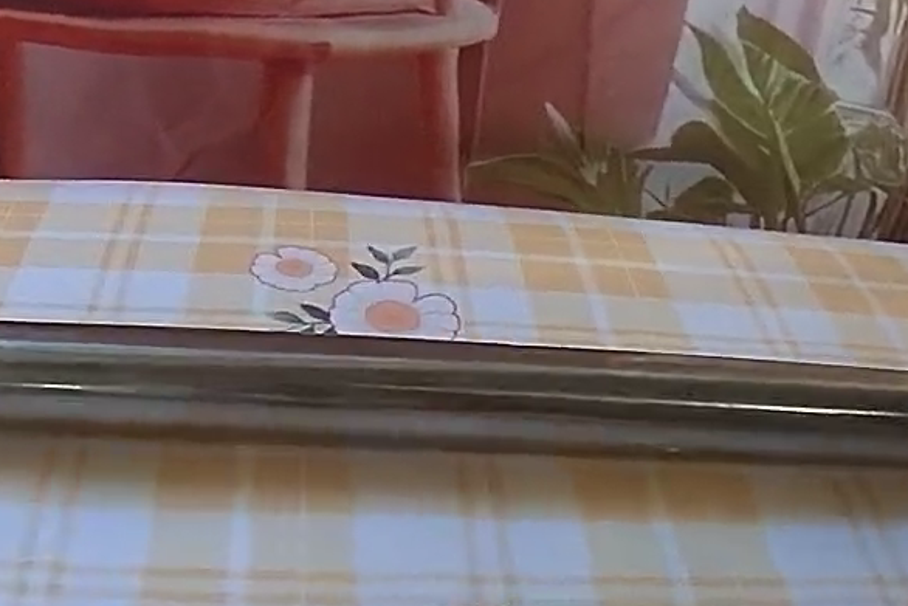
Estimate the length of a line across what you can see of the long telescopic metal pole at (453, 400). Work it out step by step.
True size ≈ 2.7 cm
Endpoints: (452, 450), (456, 343)
Size in the image = √((456 − 452)² + (450 − 343)²) = 107 px
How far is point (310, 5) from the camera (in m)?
0.640
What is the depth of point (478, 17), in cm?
65.7
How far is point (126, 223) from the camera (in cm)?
37.1
